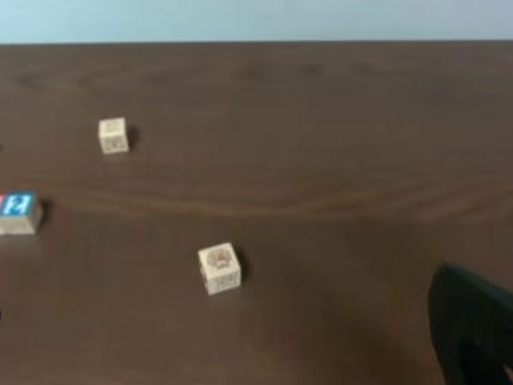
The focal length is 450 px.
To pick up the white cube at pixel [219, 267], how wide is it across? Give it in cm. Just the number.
3.4
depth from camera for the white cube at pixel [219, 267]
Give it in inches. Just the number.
15.4
